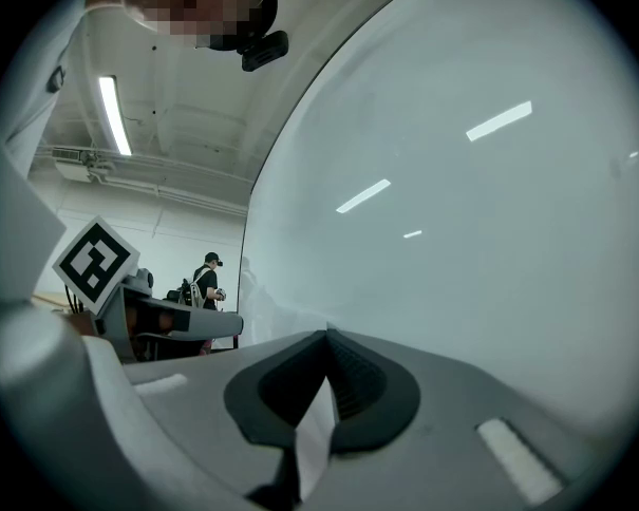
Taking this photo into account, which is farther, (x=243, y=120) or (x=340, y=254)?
(x=243, y=120)

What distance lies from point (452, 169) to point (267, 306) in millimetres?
283

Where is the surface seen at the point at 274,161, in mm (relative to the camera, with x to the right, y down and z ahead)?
(-120, -245, 372)

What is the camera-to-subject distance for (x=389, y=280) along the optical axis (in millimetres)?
83

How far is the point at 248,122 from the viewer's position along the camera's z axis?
1.996 meters

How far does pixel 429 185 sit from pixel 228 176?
3.406m

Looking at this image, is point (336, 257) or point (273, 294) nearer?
point (336, 257)

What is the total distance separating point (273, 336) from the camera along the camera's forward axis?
0.747 feet

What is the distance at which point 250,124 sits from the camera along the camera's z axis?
6.615ft

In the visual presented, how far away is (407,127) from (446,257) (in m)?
0.085

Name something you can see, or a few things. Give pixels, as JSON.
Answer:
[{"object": "paper", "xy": [317, 430]}]

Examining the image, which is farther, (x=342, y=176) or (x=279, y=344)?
(x=342, y=176)

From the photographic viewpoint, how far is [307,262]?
16.1 cm

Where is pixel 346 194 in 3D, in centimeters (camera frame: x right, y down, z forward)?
(2.2, -4.9, 12.2)

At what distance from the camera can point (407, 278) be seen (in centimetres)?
7.4

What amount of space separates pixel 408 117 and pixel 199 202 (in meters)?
3.461

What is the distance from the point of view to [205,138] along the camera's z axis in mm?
2084

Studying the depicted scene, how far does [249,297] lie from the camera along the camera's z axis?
39.8cm
